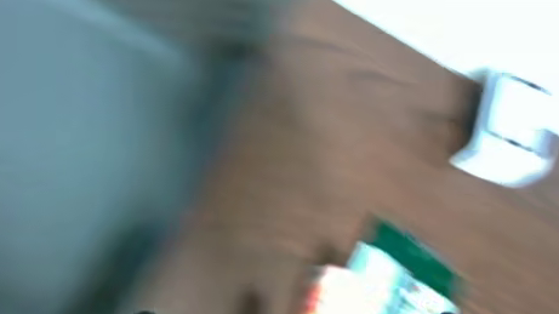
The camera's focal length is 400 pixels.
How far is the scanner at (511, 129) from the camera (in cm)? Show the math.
Physical span: about 13.7 cm
Edge pixels: (494, 183), (528, 82)
Span in the image = sqrt((528 - 494)^2 + (183 - 82)^2) = 107 px
Distance = focal length * physical span / span in the image = 400 * 13.7 / 107 = 51.2 cm
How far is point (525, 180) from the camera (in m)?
0.58
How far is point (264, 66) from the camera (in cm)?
47.1
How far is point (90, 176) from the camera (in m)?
0.35
